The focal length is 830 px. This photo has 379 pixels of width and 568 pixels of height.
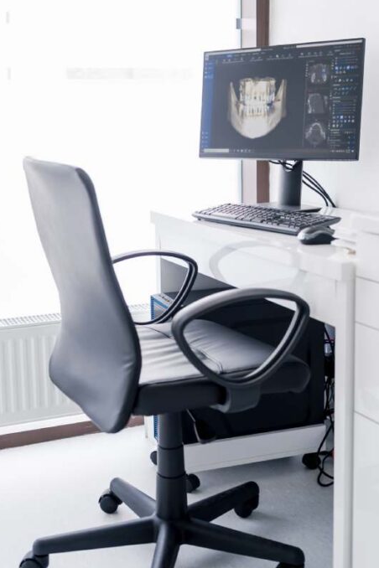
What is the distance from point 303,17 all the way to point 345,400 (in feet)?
4.86

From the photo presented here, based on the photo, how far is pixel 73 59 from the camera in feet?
9.13

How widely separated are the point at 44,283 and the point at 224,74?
0.95 meters

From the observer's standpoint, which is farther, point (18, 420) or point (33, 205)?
point (18, 420)

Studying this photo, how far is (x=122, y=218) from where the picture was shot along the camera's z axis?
293cm

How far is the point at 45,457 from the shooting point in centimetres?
276

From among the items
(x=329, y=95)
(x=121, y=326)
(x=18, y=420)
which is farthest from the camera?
(x=18, y=420)

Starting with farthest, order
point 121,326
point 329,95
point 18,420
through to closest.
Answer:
point 18,420
point 329,95
point 121,326

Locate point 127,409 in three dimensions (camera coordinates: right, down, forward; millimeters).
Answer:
(-128, 256, 1713)

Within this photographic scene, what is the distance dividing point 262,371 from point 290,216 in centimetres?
56

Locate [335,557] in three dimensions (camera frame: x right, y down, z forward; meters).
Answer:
(0.32, 0.60, 1.86)

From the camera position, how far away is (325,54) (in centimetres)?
228

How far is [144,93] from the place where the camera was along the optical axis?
2.91 m

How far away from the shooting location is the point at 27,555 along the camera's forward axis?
2040 mm

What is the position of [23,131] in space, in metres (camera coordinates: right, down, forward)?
(-0.56, -0.51, 2.75)

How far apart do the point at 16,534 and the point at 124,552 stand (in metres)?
0.32

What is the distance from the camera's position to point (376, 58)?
7.75 feet

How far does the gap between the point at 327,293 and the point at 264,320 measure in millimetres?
742

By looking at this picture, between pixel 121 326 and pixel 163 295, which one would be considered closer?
pixel 121 326

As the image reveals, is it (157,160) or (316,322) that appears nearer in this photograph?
(316,322)

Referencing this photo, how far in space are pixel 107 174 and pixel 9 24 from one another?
599mm

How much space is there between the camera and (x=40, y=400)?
2.80m

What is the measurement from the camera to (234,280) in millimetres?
2188
